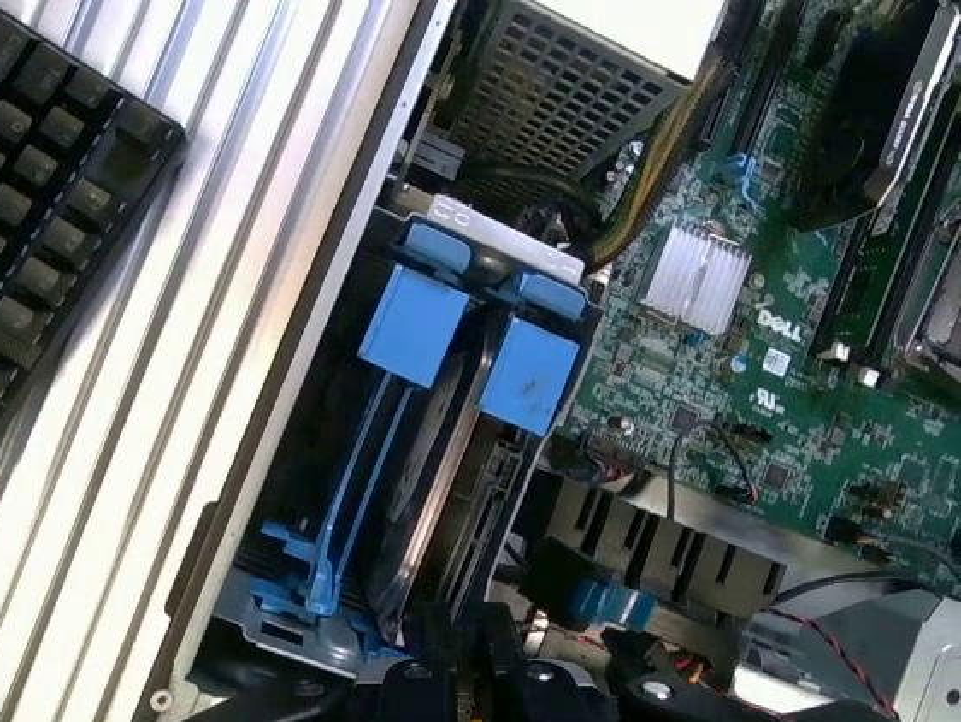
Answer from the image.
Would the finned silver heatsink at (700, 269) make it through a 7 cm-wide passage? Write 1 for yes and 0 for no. 1
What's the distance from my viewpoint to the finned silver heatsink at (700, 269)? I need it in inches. Roughly 12.6 in from the viewpoint.
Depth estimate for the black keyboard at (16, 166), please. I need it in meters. 0.273 m from the camera.
